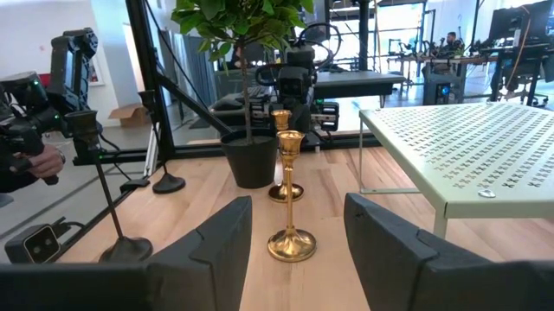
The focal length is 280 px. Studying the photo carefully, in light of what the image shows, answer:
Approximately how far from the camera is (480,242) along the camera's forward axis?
1.190 feet

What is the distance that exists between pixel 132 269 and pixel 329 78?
1189mm

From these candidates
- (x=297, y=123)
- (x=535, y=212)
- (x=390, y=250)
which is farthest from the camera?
(x=297, y=123)

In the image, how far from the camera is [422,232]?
2.85 inches

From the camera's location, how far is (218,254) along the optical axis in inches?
2.38

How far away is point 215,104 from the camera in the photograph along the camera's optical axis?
1.11m

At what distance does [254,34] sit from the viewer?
1.646 feet

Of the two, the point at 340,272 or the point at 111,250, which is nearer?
the point at 340,272

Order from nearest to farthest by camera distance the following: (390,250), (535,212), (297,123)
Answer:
(390,250) → (535,212) → (297,123)

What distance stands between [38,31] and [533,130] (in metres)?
5.15

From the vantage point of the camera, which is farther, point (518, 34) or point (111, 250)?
point (518, 34)

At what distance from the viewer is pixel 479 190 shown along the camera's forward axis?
188mm

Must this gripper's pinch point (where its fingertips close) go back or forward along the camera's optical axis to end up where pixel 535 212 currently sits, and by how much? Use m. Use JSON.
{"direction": "forward", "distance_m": 0.062}

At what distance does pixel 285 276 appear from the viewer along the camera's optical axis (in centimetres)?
33.5

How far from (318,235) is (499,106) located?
1.103 ft

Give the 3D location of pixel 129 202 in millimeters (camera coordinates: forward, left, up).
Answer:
(551, 288, -91)

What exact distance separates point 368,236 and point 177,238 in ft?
1.30

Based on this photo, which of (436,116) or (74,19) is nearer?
(436,116)

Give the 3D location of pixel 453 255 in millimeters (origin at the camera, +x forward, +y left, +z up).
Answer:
(61, -39, -22)

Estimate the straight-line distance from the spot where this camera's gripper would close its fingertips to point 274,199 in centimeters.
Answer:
41.3

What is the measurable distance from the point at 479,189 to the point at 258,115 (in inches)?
17.17

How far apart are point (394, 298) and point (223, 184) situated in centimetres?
54.7

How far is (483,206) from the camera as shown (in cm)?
17.5

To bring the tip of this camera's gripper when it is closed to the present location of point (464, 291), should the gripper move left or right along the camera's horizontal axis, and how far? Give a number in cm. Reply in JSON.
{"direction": "right", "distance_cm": 2.3}

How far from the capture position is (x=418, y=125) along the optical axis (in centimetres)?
35.4

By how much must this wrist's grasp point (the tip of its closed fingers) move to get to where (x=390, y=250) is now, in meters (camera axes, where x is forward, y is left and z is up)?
(-0.037, -0.020, -0.006)

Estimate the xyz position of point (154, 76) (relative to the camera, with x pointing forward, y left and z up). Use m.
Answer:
(0.703, 0.303, 0.203)
